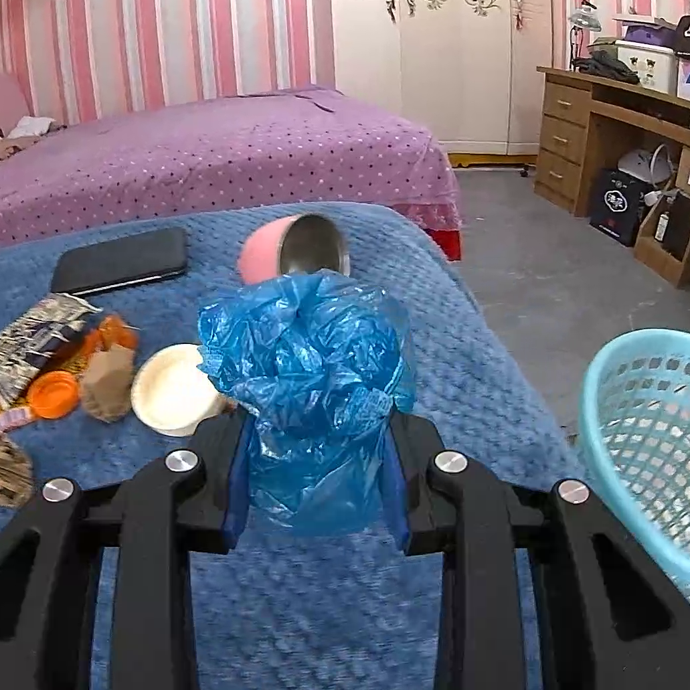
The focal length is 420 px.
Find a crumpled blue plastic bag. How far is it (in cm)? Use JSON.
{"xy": [307, 385], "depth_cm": 10.0}
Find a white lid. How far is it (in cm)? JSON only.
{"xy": [175, 396], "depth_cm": 24.0}
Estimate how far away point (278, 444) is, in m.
0.101
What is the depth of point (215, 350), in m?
0.110
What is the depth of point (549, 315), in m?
1.120
